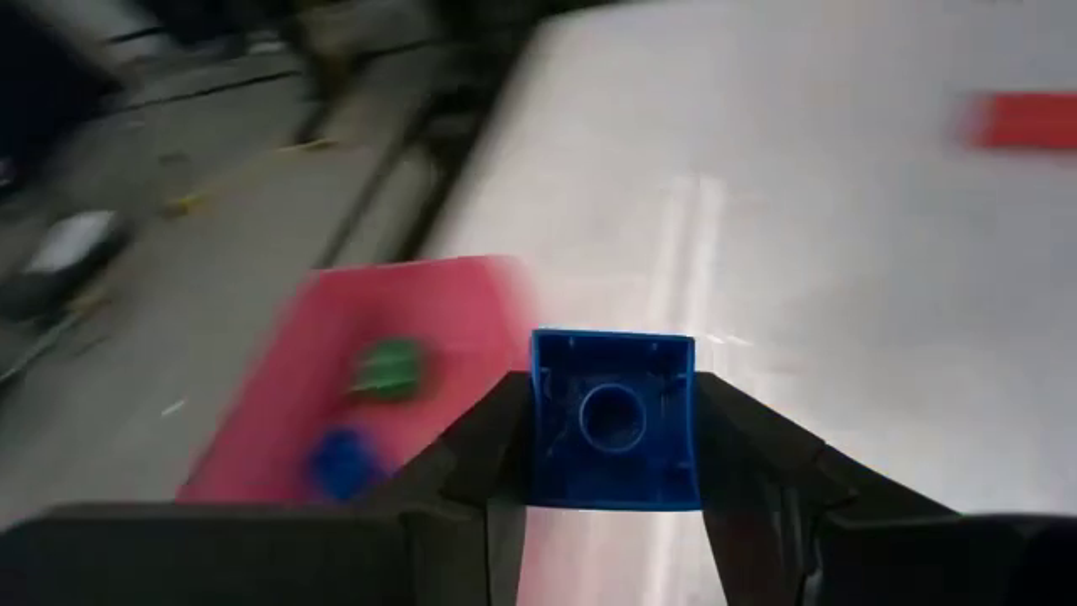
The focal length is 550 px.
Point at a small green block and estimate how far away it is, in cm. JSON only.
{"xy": [387, 369], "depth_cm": 29.1}
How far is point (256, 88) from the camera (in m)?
3.17
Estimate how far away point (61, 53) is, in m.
3.13
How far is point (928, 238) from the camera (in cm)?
25.7
